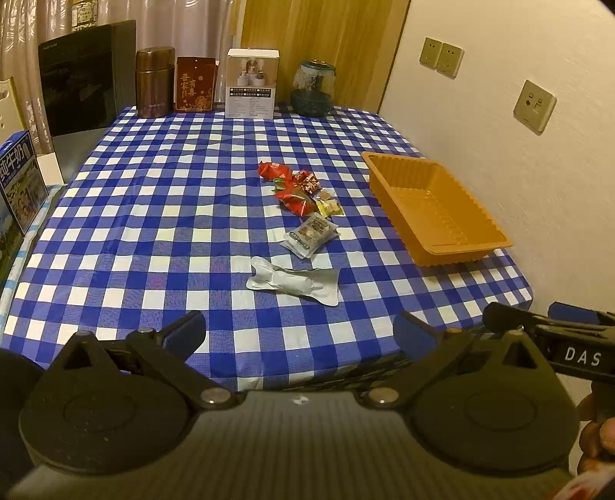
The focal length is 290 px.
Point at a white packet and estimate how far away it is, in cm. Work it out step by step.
Location: (317, 284)
Edges: (255, 274), (337, 288)
Apparent size = sqrt((337 - 255)^2 + (288 - 274)^2) = 83 px
Actual size ≈ 10.6 cm
Distance = focal length * actual size / apparent size = 290 * 10.6 / 83 = 37.0 cm
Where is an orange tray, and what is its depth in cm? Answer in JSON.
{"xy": [441, 224], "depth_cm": 52.3}
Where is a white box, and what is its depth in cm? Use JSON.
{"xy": [250, 68], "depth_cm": 63.7}
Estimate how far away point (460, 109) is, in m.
0.590
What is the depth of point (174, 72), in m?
0.640
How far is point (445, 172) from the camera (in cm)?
56.4
